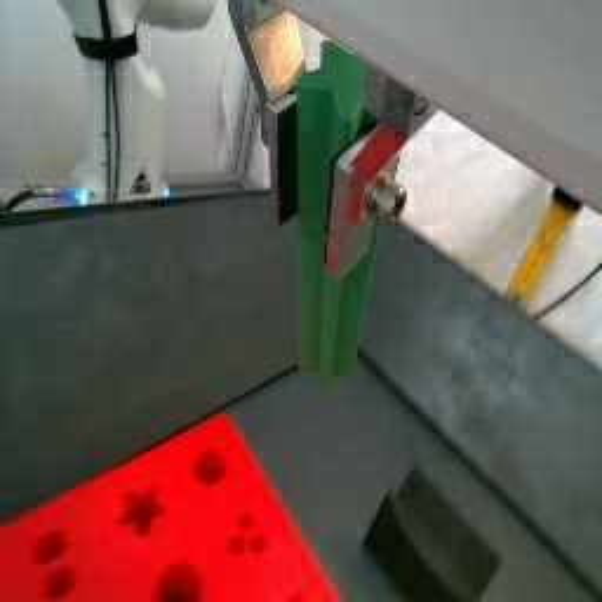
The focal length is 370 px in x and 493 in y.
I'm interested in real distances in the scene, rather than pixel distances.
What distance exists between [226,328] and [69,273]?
19.5 centimetres

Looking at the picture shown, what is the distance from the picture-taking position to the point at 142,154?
58.2 cm

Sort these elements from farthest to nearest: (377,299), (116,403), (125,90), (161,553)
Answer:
1. (377,299)
2. (125,90)
3. (116,403)
4. (161,553)

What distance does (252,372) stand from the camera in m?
0.526

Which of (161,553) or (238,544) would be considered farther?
(238,544)

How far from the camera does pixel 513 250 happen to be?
2.206 ft

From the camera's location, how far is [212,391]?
0.481 meters

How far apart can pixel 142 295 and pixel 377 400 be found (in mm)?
375

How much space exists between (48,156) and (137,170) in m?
0.410

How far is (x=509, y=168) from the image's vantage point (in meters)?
0.668

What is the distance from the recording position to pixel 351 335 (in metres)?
0.185

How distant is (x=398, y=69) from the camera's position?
77 millimetres

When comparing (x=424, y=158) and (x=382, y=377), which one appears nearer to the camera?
(x=382, y=377)

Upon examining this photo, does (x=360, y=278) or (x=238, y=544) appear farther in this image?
(x=238, y=544)

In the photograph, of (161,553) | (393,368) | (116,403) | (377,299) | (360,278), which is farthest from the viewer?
(377,299)

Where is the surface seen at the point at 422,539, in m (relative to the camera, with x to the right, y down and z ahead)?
(0.154, 0.214, 0.440)

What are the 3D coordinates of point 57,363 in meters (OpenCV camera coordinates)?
(-0.237, 0.045, 0.366)

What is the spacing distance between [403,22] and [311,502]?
1.407 ft

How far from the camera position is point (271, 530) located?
349 millimetres

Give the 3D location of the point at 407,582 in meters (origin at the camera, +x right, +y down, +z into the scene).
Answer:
(0.120, 0.220, 0.385)

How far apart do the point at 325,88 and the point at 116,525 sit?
31.9 centimetres

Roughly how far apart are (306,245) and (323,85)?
5.0 cm

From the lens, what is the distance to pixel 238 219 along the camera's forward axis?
21.14 inches
